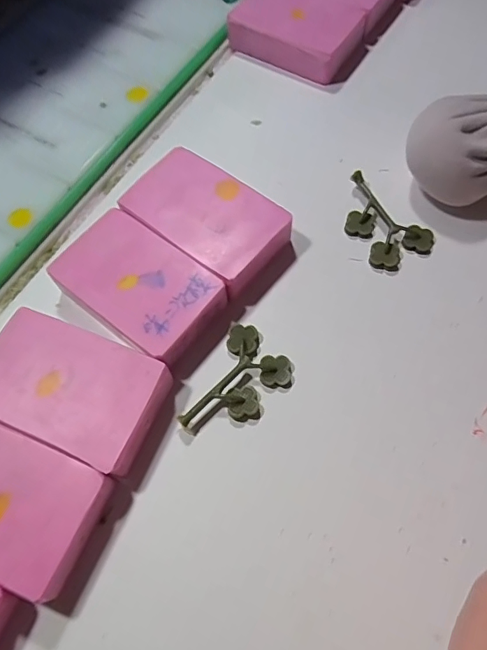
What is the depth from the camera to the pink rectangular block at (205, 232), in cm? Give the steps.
Edges: (151, 167), (268, 262)
True size across the view: about 7.0 cm
Size in the image = sqrt((268 - 151)^2 + (262 - 167)^2) = 151 px
Focal length: about 480 px
Distance from the camera = focal length * true size / size in the image = 480 * 7.0 / 151 = 22.3 cm
